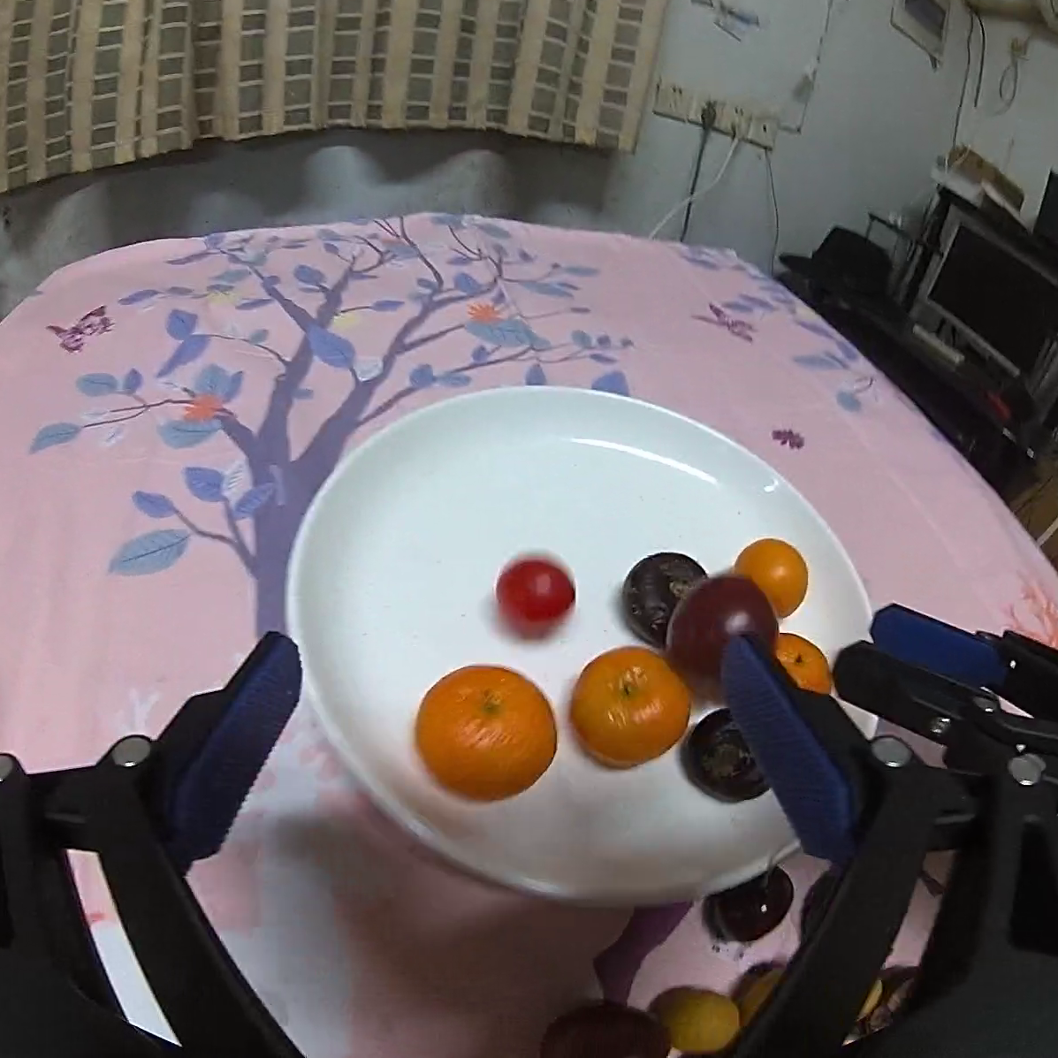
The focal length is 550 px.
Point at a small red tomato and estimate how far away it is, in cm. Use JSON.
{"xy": [535, 593], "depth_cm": 19.6}
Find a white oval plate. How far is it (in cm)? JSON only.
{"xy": [598, 481], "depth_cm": 28.7}
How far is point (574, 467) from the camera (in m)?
0.290
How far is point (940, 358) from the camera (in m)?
0.868
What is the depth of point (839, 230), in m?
0.995
